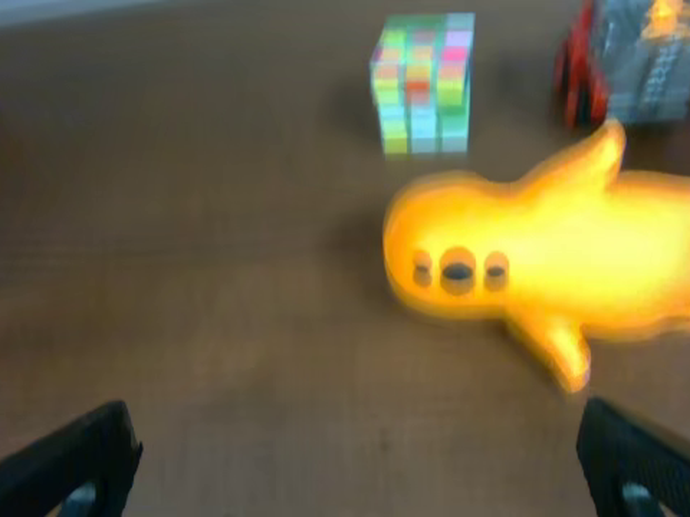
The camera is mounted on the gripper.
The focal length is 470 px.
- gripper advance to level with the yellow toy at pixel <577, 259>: 0.094 m.
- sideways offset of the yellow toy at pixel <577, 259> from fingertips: 0.084 m to the right.
